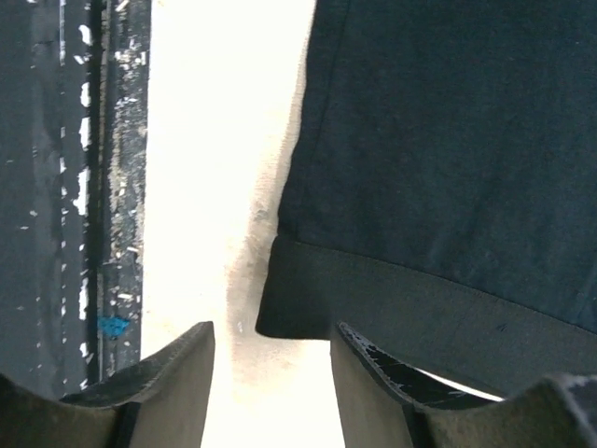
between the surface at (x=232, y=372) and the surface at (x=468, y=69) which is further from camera The surface at (x=232, y=372)
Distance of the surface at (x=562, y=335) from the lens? 16.9 centimeters
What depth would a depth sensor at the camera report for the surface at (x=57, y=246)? 15.8 centimeters
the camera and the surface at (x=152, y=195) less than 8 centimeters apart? No
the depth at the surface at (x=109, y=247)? 16.3 centimeters
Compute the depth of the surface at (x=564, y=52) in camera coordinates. 14.7 centimeters
